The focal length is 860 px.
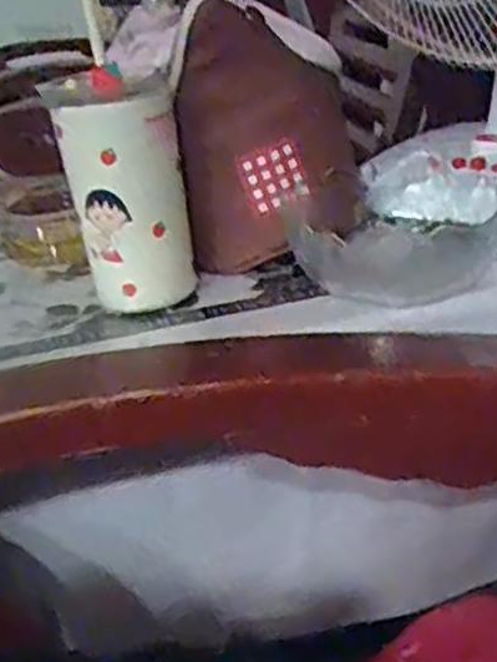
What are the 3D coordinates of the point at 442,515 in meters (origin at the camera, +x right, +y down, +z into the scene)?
(0.147, 0.139, 0.640)

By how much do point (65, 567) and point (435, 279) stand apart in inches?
12.81

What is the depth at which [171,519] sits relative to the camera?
60.4cm

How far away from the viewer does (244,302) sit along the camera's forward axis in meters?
0.640

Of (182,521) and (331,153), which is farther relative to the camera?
(331,153)

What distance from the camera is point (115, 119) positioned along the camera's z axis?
23.14 inches

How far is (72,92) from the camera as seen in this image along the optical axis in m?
0.615

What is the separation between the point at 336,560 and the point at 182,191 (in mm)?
306

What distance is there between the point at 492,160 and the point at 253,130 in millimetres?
205

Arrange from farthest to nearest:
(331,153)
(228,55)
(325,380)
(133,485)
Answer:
1. (331,153)
2. (228,55)
3. (133,485)
4. (325,380)

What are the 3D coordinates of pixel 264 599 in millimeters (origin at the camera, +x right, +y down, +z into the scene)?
(12, 204, 647)

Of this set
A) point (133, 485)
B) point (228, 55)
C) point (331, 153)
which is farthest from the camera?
point (331, 153)

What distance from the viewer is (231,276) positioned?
2.303 ft

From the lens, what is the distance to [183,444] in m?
0.518

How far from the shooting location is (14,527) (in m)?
0.571

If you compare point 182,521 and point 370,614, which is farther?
point 370,614

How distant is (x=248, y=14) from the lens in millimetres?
628

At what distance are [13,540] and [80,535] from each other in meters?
0.044

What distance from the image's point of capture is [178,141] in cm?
64.6

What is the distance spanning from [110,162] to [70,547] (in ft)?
0.885

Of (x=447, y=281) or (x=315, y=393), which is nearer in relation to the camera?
(x=315, y=393)

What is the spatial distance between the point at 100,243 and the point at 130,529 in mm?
202

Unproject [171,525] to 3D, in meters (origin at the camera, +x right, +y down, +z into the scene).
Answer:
(-0.055, 0.138, 0.606)
